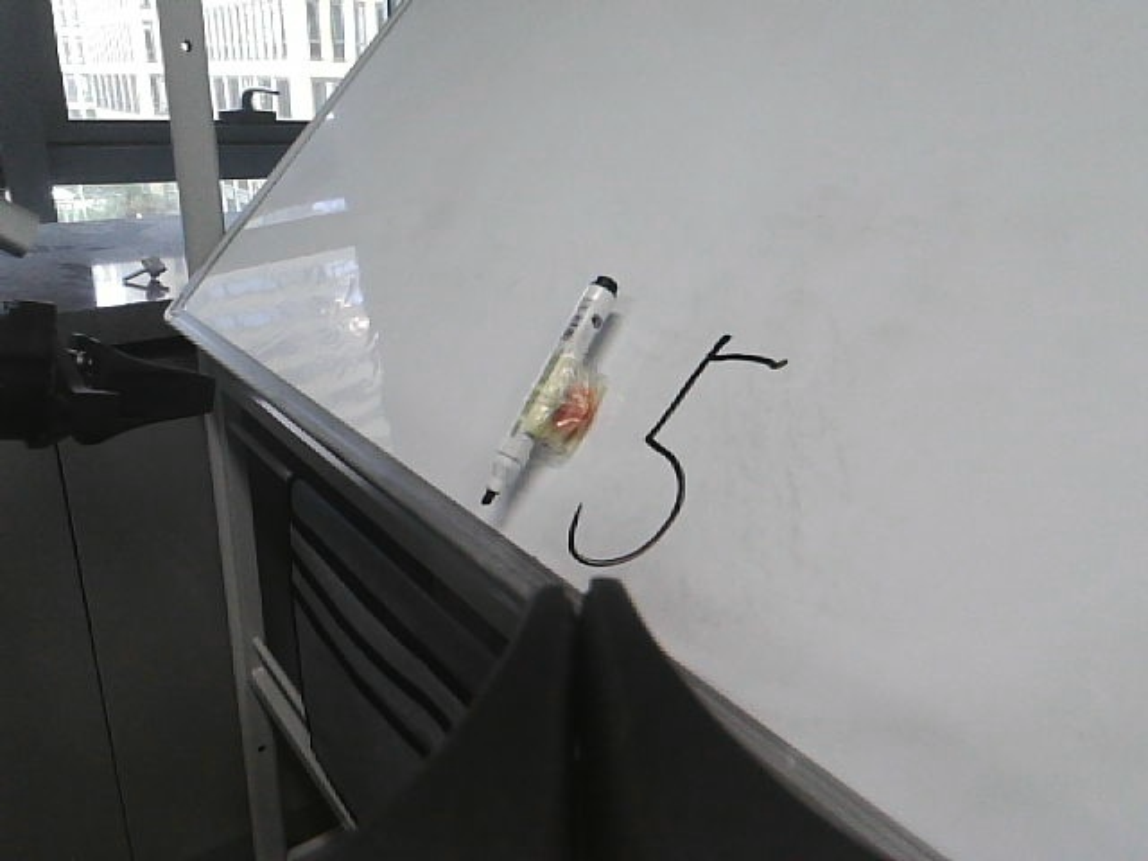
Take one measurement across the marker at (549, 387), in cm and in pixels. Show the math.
Physical span ≈ 13.1 cm
Endpoints: (486, 504), (610, 278)
Apparent span = √((610 − 486)² + (504 − 278)²) = 258 px
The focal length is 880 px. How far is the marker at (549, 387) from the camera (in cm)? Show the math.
Depth = focal length × physical span / apparent span = 880 × 13.1 / 258 = 44.7 cm
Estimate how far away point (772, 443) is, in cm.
36.7
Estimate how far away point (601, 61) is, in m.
0.603
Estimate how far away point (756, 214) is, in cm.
44.1
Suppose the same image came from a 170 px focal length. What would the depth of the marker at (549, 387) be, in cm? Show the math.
Depth = focal length × physical span / apparent span = 170 × 13.1 / 258 = 8.6 cm
